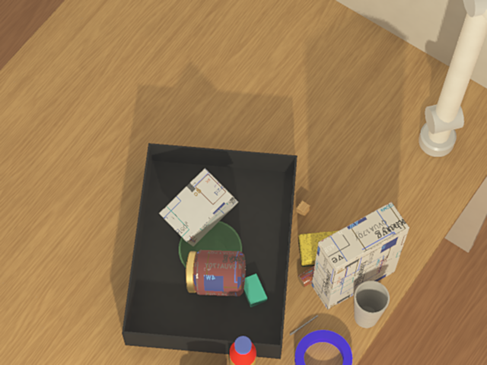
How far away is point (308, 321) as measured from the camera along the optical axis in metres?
2.311

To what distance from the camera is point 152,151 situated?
241.8 cm

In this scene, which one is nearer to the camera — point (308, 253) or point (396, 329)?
point (308, 253)

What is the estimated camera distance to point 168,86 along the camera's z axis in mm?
2535

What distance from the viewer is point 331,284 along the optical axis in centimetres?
220.2

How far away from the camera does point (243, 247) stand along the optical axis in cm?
237.6

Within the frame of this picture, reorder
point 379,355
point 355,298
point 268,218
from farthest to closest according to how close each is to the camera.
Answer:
1. point 379,355
2. point 268,218
3. point 355,298

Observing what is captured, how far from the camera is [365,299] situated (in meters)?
2.298

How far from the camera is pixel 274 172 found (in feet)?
8.026

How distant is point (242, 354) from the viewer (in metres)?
2.145

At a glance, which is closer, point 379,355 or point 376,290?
point 376,290

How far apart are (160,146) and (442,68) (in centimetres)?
63.9

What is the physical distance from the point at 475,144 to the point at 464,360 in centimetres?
81.6

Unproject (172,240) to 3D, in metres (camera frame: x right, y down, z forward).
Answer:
(-0.142, 0.116, 2.381)

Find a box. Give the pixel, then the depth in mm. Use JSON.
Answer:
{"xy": [198, 207], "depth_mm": 2292}

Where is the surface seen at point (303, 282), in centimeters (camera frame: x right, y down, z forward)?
(11.8, 19.5, 232.4)

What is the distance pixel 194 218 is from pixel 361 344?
40.2 centimetres

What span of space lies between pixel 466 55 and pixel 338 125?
43.5cm

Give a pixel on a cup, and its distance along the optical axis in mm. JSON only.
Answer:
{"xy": [370, 303], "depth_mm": 2308}
